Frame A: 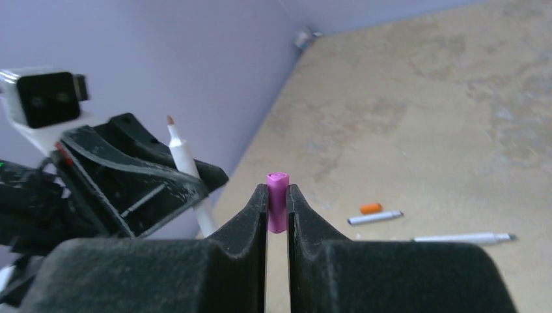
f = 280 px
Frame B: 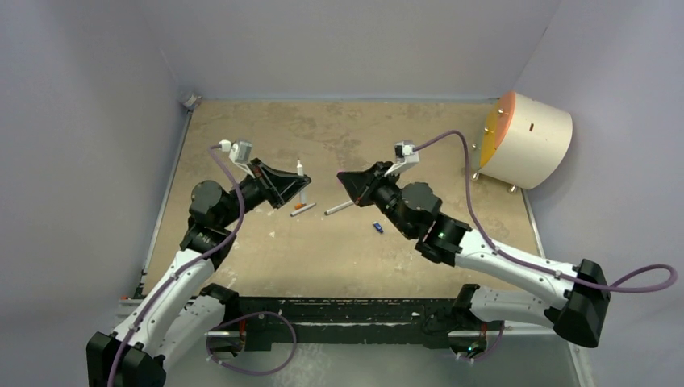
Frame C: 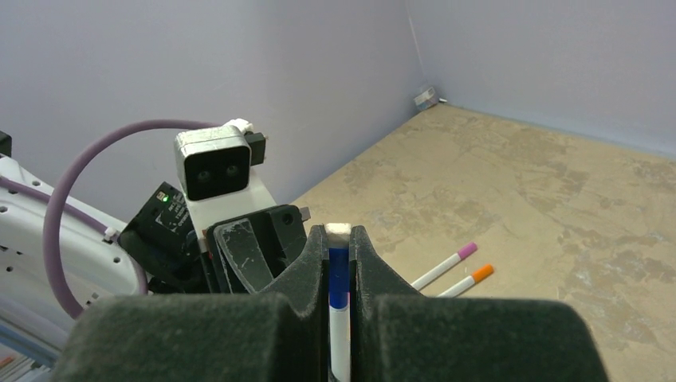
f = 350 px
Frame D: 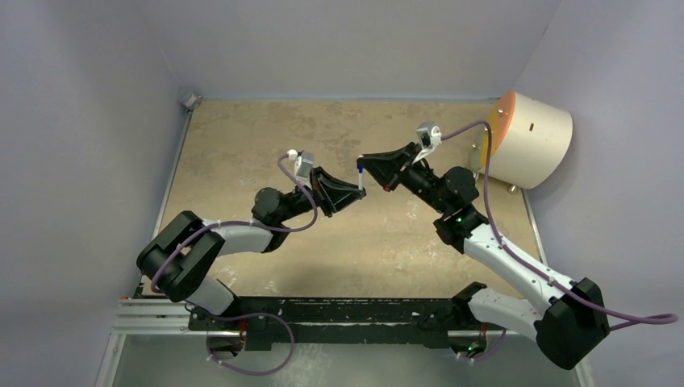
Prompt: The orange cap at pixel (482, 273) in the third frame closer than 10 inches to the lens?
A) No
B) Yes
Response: A)

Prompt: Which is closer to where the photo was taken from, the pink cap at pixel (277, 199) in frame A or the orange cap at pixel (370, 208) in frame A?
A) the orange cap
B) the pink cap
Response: B)

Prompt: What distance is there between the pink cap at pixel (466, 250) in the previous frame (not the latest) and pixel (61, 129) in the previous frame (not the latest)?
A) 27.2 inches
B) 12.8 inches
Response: A)

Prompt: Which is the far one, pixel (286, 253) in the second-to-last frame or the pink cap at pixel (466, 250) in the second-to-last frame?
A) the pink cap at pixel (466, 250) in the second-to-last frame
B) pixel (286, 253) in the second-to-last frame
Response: A)

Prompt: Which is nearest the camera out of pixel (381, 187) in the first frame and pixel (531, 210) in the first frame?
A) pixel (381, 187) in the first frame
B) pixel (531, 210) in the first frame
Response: B)

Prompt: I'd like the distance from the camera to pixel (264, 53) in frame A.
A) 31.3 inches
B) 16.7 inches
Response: A)

